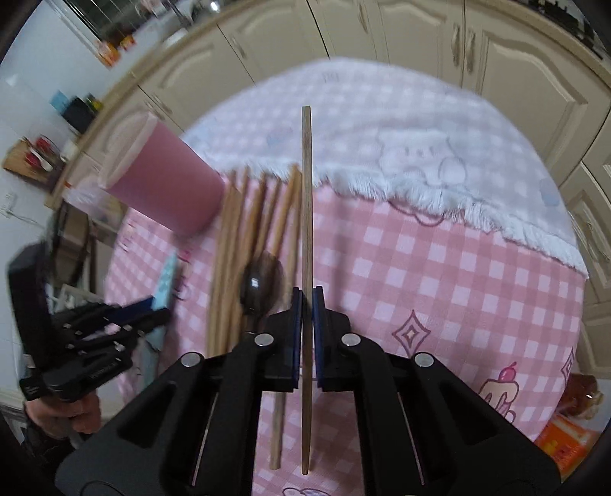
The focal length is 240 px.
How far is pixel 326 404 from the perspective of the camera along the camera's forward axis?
0.13m

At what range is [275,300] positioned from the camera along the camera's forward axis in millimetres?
167

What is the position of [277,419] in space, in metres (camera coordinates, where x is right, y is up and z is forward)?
(-0.023, -0.137, 0.135)

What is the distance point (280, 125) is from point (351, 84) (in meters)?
0.10

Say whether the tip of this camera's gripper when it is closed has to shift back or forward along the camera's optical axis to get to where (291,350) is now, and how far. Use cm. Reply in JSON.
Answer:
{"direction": "back", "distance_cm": 5.5}

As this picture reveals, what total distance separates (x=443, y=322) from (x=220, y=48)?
1.18 metres

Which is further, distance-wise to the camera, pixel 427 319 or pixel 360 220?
pixel 360 220

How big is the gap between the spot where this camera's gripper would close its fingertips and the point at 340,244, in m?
0.06

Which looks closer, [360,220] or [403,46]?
[360,220]

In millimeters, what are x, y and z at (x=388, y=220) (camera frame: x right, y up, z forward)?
(59, 11, 166)

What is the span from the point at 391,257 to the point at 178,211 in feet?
0.61

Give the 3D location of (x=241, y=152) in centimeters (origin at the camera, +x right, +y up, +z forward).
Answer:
(-7.5, 9.3, 24.7)

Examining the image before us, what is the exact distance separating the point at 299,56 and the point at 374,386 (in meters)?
1.32

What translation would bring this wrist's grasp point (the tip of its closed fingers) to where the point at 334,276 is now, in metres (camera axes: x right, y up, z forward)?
(0.018, 0.007, 0.036)

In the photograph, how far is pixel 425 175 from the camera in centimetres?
16.6

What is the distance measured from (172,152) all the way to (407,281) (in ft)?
0.68

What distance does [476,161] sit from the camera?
0.15 meters

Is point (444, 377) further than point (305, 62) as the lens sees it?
No

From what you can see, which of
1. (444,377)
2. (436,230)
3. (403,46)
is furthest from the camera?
(403,46)

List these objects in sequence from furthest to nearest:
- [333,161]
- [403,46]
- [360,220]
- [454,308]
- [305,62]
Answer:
1. [305,62]
2. [403,46]
3. [333,161]
4. [360,220]
5. [454,308]

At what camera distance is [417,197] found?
15.5 centimetres

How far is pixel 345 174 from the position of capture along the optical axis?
0.612 ft

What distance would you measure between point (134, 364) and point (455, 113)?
44.9 centimetres

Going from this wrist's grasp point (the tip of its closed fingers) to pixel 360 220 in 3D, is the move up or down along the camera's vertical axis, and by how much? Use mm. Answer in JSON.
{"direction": "up", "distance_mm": 47}

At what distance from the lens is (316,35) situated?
887 mm

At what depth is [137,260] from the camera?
0.826 feet

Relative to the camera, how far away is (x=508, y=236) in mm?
126
